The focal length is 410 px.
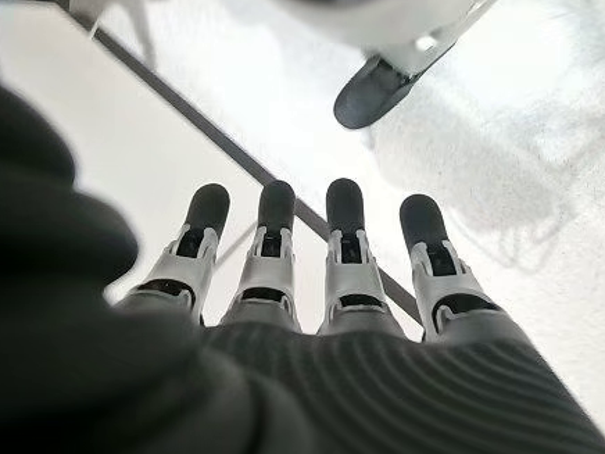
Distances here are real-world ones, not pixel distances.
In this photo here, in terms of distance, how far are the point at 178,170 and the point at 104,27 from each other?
0.29 meters

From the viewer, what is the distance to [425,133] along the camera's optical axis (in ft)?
1.73

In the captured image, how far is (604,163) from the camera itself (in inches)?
19.50

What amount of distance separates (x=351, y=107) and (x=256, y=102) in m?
0.14

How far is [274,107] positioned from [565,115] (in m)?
0.35

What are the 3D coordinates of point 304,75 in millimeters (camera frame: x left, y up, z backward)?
(-2, 196, -527)

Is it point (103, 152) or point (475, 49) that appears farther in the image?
point (475, 49)

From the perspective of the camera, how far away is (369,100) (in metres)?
0.49

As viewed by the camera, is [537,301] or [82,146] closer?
[82,146]

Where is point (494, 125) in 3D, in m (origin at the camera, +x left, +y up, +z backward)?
(-0.229, 0.122, -0.506)

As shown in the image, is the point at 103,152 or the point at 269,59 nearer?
the point at 103,152

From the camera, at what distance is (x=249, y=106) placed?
55.7 centimetres

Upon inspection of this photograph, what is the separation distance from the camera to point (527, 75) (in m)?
0.48

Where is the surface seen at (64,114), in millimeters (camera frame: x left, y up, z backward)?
(229, 108, -381)

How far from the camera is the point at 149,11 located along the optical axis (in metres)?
0.54

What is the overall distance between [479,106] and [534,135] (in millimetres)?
72

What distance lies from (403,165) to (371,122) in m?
0.07

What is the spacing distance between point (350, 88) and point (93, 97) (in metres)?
0.29

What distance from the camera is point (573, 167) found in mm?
505

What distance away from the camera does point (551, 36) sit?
0.46 meters

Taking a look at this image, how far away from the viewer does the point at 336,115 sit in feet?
1.72
